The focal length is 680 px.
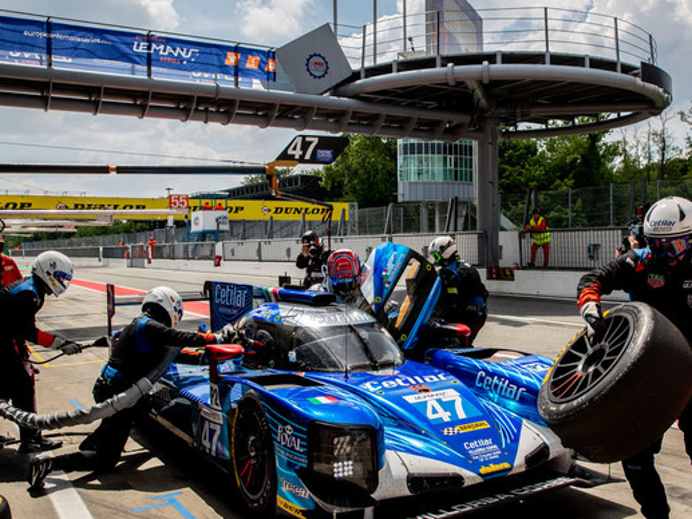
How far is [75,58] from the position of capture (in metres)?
16.0

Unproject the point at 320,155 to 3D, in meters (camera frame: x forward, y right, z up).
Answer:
(19.19, -0.68, 2.91)

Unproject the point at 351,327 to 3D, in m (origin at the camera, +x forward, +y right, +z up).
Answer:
(5.25, 0.05, -0.52)

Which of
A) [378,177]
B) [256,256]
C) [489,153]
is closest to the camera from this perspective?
[489,153]

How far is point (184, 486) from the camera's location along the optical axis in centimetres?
503

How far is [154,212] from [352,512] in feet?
183

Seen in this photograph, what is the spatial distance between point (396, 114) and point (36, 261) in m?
14.2

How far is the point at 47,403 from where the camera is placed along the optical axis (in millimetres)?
7978

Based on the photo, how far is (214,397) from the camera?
4.84 meters

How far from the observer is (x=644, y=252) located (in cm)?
363

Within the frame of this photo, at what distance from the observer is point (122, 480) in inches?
207

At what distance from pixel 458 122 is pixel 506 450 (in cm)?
1824

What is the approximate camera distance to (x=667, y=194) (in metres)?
15.6

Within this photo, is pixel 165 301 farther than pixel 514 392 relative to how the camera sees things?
Yes

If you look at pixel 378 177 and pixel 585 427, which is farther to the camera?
pixel 378 177

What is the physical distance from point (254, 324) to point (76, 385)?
4.24 meters

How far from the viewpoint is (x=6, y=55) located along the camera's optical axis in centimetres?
1544

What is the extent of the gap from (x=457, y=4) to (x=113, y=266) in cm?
3747

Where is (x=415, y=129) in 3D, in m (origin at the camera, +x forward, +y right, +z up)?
(21.37, 2.23, 4.13)

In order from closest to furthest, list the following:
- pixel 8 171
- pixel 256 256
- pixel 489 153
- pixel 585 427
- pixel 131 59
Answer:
pixel 585 427, pixel 131 59, pixel 489 153, pixel 8 171, pixel 256 256

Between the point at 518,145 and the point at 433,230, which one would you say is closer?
the point at 433,230

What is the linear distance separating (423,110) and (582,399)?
17780mm

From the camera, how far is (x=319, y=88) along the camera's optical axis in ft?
59.8
